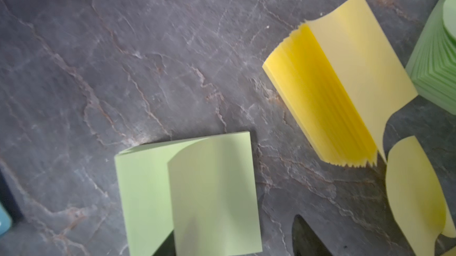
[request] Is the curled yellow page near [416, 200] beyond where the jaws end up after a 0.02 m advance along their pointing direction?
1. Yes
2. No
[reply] 1.
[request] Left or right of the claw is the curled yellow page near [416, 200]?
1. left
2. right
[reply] 2.
